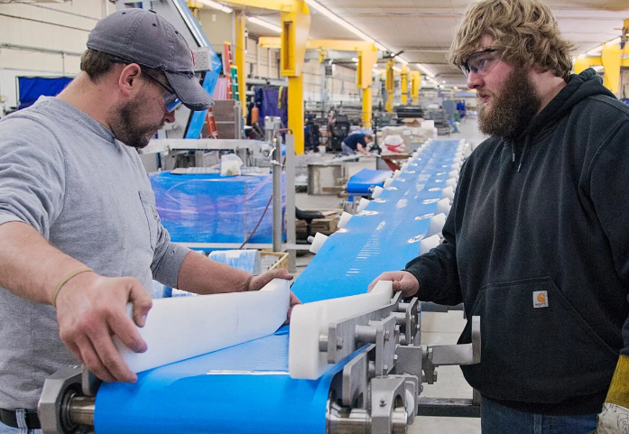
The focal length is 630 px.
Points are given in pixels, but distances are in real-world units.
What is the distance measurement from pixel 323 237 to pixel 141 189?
1.06m

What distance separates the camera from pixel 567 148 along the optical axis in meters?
1.50

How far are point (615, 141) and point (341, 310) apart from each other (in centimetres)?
74

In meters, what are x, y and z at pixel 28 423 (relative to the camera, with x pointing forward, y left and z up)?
(1.43, 0.65, -0.47)

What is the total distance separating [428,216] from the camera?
3018mm

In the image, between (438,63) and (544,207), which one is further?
(438,63)

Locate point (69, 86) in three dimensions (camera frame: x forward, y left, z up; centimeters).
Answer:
(162, 64, 34)

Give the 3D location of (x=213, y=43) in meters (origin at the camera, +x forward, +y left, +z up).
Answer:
(13.19, 2.13, 3.65)

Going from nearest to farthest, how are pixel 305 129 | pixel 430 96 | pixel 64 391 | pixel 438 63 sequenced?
pixel 64 391 < pixel 305 129 < pixel 438 63 < pixel 430 96

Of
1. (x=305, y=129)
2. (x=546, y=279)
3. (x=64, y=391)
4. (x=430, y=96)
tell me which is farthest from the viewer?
(x=430, y=96)

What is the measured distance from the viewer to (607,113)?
145cm

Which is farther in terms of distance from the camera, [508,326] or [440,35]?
[440,35]

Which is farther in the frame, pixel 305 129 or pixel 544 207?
pixel 305 129

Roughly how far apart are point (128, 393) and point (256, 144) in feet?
18.5

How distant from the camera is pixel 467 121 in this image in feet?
138

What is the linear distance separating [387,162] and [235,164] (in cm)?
333

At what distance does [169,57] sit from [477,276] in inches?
39.6

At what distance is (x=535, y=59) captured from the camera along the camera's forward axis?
162cm

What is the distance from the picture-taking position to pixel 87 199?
57.2 inches

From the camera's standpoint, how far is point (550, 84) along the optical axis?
5.43 feet

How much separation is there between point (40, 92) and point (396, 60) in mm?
21548

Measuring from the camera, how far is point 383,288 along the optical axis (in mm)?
1560

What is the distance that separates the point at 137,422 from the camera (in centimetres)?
107
